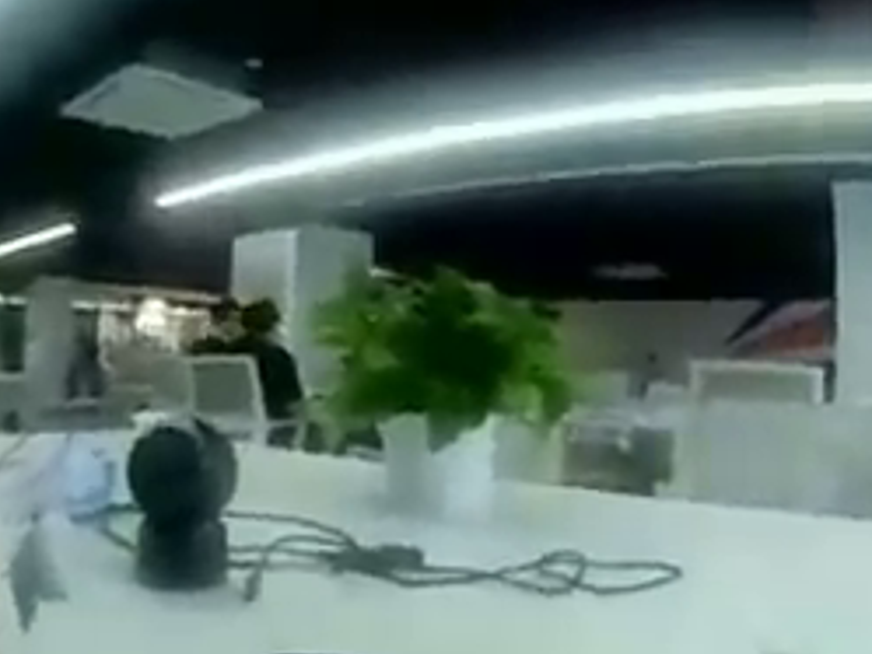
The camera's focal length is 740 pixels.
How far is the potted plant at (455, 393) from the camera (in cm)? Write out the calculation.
Actual size ≈ 29.5 cm
Edge pixels: (330, 400), (568, 387)
Size in the image = √((568 − 330)² + (400 − 387)²) = 238 px
Depth = focal length × actual size / size in the image = 740 × 29.5 / 238 = 91.7 cm
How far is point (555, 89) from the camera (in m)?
3.706
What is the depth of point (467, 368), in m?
0.876
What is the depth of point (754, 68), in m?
3.133
